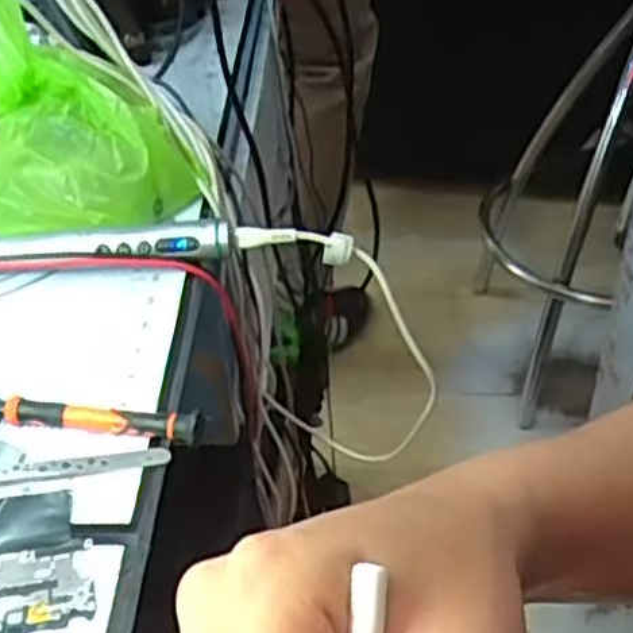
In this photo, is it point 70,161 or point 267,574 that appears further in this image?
point 70,161

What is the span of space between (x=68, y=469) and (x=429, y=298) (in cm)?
133.2

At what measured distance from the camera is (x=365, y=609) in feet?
0.624

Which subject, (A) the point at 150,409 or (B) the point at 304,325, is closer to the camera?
(A) the point at 150,409

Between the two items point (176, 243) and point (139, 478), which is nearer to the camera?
point (139, 478)

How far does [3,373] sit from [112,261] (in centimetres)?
8.9

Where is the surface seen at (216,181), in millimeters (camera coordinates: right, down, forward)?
(-63, -84, 565)

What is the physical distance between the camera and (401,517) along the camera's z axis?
0.713 ft

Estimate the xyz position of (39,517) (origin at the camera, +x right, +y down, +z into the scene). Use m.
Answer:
(-0.122, 0.088, 0.377)

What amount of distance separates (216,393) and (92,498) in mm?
279

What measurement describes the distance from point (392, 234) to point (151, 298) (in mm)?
1214

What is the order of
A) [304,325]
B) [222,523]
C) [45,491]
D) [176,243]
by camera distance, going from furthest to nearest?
[304,325]
[222,523]
[176,243]
[45,491]

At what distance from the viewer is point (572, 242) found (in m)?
1.714

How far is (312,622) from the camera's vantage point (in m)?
0.183

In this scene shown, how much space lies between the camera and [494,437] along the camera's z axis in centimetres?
144.6

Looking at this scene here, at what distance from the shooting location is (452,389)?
1.456m

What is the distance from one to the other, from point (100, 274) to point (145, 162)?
7.1cm

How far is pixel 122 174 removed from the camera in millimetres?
518

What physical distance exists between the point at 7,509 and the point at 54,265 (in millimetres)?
164

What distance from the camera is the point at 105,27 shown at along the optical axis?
0.544 m

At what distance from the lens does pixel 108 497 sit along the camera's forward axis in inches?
15.27

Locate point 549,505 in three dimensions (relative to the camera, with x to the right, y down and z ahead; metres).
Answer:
(0.068, 0.056, 0.258)

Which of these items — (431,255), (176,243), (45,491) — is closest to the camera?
(45,491)
